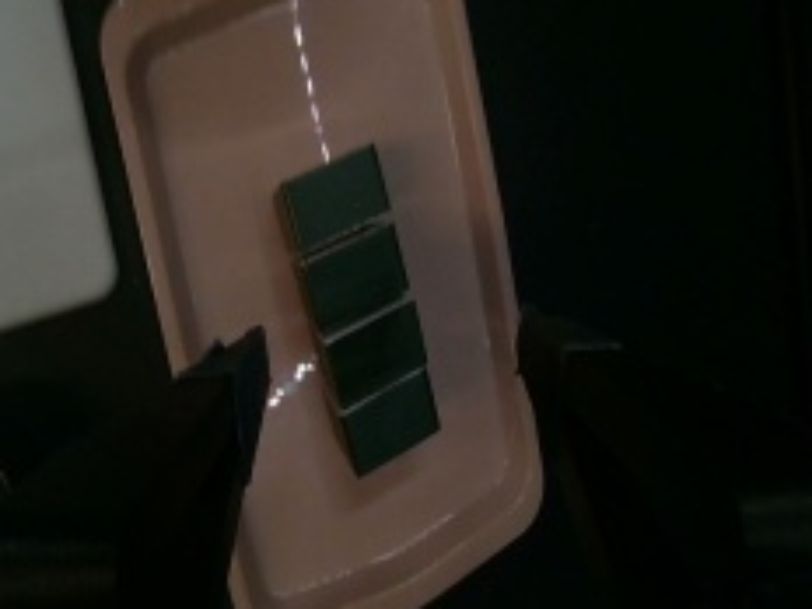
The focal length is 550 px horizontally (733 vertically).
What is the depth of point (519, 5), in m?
0.255
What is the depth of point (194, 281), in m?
0.223
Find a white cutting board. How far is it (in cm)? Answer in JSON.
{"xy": [12, 222], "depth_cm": 20.2}
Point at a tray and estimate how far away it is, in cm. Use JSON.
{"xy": [236, 75], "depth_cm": 22.2}
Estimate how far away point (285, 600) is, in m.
0.240
